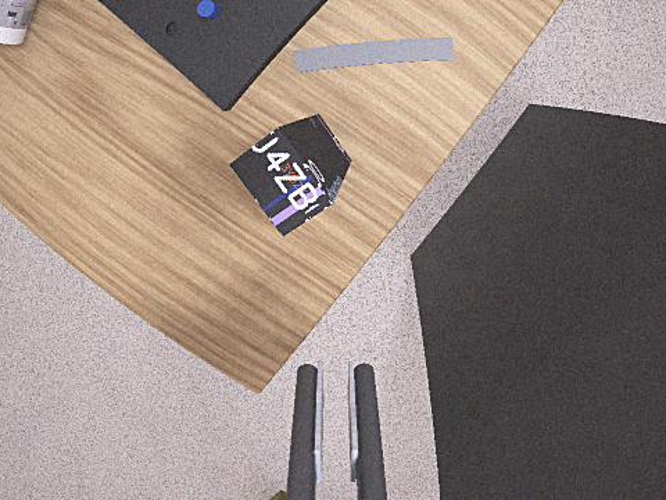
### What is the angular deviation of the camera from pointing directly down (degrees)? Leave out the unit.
22

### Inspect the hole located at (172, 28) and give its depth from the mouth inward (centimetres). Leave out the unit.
0.4

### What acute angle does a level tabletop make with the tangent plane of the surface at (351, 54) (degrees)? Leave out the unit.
0

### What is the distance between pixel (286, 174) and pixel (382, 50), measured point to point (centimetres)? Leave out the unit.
14.9

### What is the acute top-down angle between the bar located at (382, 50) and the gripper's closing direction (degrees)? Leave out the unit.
5

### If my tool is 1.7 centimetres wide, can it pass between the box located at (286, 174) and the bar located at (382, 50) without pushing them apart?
Yes.

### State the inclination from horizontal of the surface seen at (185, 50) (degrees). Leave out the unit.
0

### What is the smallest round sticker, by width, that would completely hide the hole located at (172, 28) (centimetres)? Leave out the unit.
1.1

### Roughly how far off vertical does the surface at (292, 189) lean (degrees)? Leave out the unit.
90

